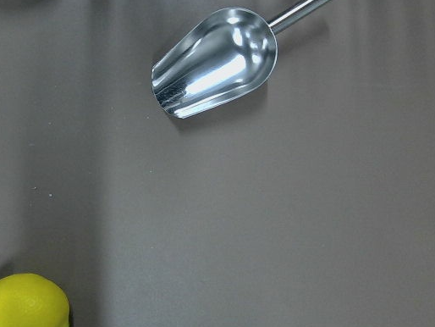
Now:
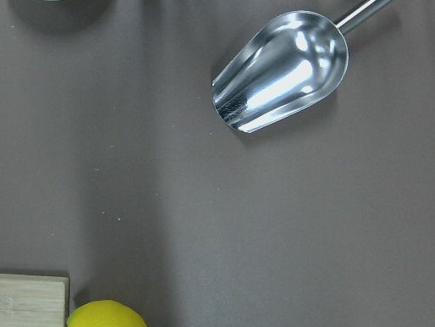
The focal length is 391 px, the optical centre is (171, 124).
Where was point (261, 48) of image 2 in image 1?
[200, 40]
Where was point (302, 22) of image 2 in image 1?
[239, 19]
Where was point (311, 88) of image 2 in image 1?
[243, 80]
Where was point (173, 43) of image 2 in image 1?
[118, 28]
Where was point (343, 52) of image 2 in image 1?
[273, 50]
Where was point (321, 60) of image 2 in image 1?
[254, 56]
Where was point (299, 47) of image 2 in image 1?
[235, 42]
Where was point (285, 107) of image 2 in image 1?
[219, 96]
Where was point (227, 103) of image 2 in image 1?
[165, 90]
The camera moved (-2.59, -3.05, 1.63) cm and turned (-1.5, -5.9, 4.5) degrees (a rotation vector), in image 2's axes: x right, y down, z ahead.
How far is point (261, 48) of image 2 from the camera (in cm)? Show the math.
Same point in image 1: (200, 40)
Lens distortion: small
Corrected for the turn = (200, 40) rotated by (1.5, 5.9, -4.5) degrees = (234, 24)
Disparity in x = 234 - 261 = -27 px
Pixels from centre = 234 - 171 = 63 px
Depth = (focal length × move right - pixels from centre × move ahead) / disparity = (391 × (-2.59) - 63 × 1.63) / (-27) = (-1012.69 - 102.69) / (-27) = -1115.38 / (-27) = 41.3 cm
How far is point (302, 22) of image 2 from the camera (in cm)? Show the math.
Same point in image 1: (239, 19)
Lens distortion: small
Corrected for the turn = (239, 19) rotated by (1.5, 5.9, -4.5) degrees = (273, -1)
Disparity in x = 273 - 302 = -29 px
Pixels from centre = 273 - 171 = 102 px
Depth = (focal length × move right - pixels from centre × move ahead) / disparity = (391 × (-2.59) - 102 × 1.63) / (-29) = (-1012.69 - 166.26) / (-29) = -1178.95 / (-29) = 40.7 cm
